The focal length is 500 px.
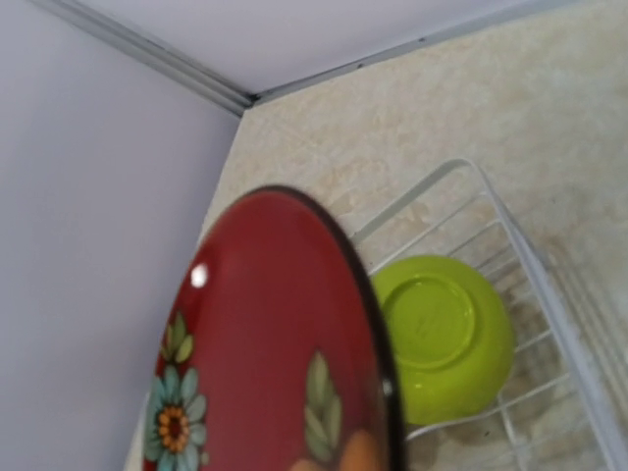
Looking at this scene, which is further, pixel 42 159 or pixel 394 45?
pixel 42 159

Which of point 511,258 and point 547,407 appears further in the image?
point 511,258

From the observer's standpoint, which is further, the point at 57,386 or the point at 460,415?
the point at 57,386

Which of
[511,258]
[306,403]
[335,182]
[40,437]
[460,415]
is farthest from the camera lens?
[40,437]

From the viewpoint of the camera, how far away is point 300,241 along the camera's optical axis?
11.6 cm

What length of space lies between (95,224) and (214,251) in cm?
64.2

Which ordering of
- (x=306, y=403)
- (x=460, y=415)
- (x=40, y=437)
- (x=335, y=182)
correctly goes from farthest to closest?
1. (x=40, y=437)
2. (x=335, y=182)
3. (x=460, y=415)
4. (x=306, y=403)

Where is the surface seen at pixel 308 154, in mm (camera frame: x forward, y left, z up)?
(638, 1, 105)

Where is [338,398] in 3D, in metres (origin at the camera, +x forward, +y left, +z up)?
(0.104, -0.006, -0.035)

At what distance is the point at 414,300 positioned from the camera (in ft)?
0.96

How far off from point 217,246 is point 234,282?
0.01m

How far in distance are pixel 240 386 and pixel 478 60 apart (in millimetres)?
424

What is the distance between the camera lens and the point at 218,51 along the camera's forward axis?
2.469 feet

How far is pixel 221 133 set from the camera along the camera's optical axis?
0.87m

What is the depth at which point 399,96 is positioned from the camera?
539 mm

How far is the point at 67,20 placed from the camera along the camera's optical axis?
687 millimetres

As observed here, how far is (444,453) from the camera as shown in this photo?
0.34 meters

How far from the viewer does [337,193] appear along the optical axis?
0.56 m

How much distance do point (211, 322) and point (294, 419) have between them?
63mm

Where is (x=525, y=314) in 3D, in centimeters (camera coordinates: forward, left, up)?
(33.9, -15.5, -5.6)

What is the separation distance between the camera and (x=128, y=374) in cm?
76.6

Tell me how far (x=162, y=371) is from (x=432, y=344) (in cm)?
15.2

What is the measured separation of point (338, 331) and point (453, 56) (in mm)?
466
